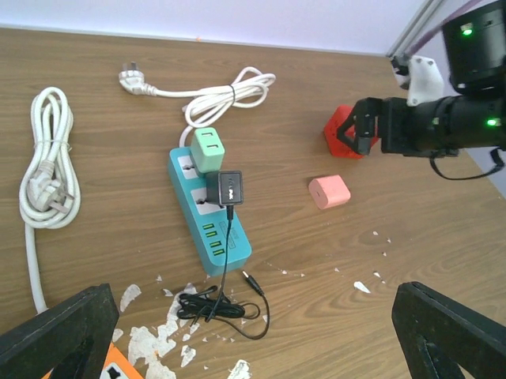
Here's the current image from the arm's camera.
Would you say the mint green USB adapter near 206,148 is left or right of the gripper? left
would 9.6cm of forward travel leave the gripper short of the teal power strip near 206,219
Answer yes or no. yes
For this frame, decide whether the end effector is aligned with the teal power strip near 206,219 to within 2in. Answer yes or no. no
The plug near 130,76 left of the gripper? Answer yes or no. yes
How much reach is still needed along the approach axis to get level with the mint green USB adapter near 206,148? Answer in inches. 10.0in
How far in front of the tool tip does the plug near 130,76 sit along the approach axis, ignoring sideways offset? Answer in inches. 15.3in
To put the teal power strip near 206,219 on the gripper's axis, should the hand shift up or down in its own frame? down
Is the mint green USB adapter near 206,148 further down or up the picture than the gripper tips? up
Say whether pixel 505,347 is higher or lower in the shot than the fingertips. lower
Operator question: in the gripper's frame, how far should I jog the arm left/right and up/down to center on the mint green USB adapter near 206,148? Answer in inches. left by 2.0in, down by 1.2in
